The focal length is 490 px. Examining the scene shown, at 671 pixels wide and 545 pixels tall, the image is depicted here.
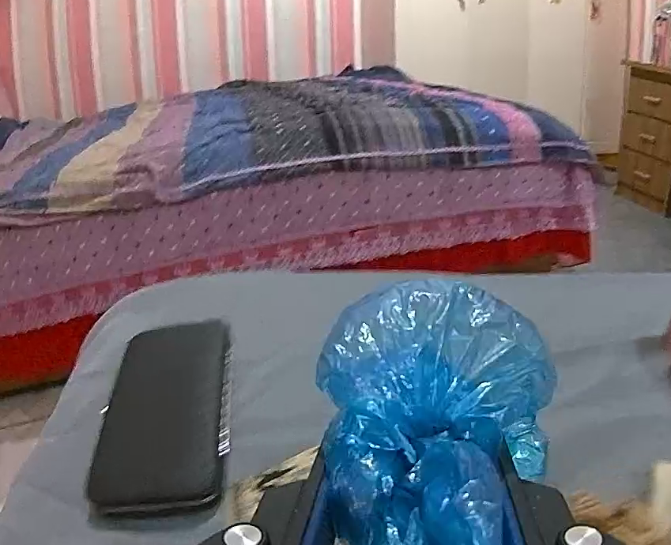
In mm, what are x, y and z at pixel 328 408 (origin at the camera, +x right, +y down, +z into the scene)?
(-5, 79, 279)

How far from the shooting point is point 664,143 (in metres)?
1.893

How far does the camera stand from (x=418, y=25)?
2250 millimetres

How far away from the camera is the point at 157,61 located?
2.569 m

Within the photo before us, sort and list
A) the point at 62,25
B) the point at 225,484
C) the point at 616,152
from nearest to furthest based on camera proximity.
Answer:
the point at 225,484 < the point at 62,25 < the point at 616,152

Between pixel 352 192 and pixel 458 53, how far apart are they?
1.736m

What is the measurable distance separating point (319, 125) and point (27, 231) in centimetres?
69.3

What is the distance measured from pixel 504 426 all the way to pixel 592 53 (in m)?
3.126

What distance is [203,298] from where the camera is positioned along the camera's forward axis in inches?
15.64

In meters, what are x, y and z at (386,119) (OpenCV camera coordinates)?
(0.108, -0.355, 1.091)

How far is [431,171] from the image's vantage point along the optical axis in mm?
1074

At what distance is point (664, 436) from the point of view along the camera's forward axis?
226 millimetres

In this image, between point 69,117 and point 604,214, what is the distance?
2978mm

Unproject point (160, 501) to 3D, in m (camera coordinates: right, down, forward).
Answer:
(-0.092, 0.111, 0.215)

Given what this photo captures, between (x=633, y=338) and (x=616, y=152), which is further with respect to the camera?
(x=616, y=152)

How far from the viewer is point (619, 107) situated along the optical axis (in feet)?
8.667

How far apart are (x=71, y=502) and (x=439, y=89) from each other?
155.4 cm

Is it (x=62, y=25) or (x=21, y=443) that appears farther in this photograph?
(x=62, y=25)

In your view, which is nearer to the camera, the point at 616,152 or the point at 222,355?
the point at 222,355

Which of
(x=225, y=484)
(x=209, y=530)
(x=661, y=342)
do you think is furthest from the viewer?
(x=661, y=342)

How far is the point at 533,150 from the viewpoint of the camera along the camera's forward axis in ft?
3.612

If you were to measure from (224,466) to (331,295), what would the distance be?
0.177 meters

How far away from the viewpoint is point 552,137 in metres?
1.118
